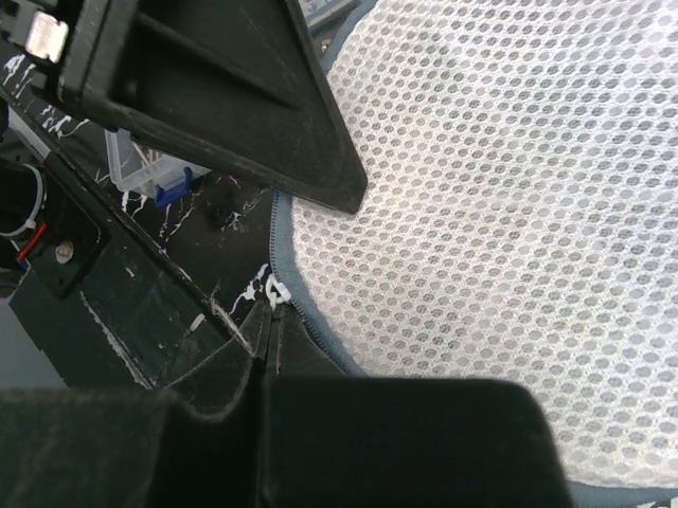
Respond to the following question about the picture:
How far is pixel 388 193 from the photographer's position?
14.2 centimetres

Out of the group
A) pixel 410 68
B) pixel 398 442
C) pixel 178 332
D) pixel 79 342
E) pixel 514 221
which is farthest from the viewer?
pixel 79 342

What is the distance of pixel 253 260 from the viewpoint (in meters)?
0.29

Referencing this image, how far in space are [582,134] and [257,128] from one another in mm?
90

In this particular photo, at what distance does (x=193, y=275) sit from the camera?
31.1 cm

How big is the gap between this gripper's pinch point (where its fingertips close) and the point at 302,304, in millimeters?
17

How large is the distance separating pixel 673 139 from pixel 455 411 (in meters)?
0.13

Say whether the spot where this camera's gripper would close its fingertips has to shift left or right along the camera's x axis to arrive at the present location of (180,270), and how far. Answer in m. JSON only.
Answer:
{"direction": "left", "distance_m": 0.091}

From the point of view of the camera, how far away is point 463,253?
129 millimetres

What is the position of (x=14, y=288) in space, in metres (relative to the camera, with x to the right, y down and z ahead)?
(-0.285, 0.030, 0.376)

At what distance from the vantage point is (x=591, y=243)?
123mm

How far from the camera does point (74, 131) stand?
0.39 meters

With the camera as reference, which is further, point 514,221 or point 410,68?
point 410,68

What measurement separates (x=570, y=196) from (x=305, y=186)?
7.2 centimetres

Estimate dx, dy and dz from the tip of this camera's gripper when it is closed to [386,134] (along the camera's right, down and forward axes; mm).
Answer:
(36, -57, 0)

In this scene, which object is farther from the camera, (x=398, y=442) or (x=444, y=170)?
(x=444, y=170)

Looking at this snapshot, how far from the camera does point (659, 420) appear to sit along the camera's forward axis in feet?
0.35

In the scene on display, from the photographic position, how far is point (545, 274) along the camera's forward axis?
0.12m

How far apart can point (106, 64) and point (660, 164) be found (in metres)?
0.14

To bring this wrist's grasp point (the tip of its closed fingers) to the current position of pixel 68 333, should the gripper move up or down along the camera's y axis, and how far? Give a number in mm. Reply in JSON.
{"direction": "down", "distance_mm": 44}

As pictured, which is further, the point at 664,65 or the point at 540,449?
the point at 664,65

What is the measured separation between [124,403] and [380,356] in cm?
10.1

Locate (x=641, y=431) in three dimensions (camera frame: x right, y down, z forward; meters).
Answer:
(0.067, 0.040, 0.108)

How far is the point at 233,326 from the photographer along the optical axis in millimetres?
292

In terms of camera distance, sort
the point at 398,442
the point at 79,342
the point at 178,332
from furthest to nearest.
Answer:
1. the point at 79,342
2. the point at 178,332
3. the point at 398,442

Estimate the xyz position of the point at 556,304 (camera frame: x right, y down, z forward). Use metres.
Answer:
(0.054, 0.013, 0.120)

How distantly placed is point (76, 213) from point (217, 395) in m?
0.35
